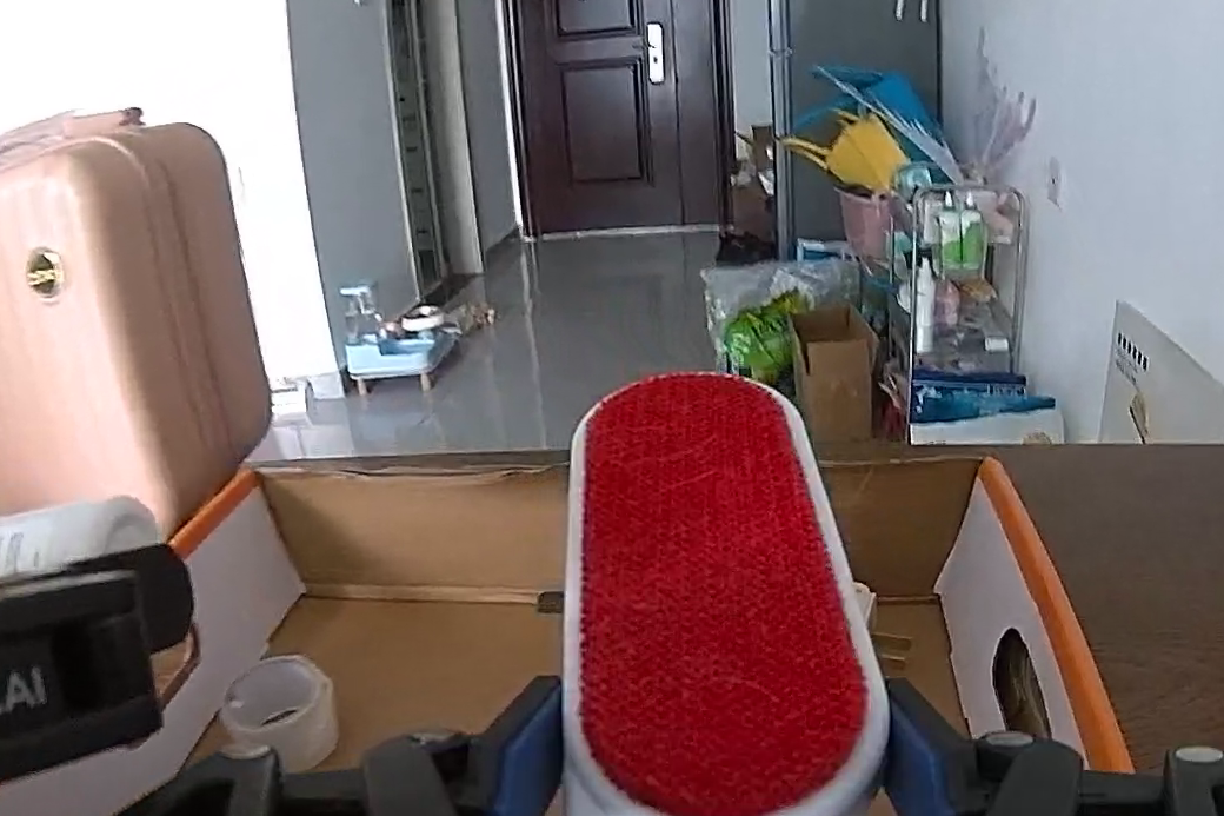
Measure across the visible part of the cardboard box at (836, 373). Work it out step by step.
Real span ≈ 19.2 cm
Opposite edges: (796, 377), (872, 371)
Apparent span = sqrt((872 - 796)^2 + (377 - 371)^2) = 76 px
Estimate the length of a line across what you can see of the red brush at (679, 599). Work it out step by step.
Real span ≈ 4.3 cm
Opposite edges: (580, 603), (842, 594)
Apparent span = sqrt((842 - 580)^2 + (603 - 594)^2) = 262 px
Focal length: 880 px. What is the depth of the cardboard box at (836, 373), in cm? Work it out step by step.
Distance = focal length * real span / apparent span = 880 * 19.2 / 76 = 222.3 cm
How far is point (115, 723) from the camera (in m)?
0.078
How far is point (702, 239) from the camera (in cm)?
435.8
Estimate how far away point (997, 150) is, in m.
1.999
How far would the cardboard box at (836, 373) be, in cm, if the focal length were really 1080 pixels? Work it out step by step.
Distance = focal length * real span / apparent span = 1080 * 19.2 / 76 = 272.8 cm
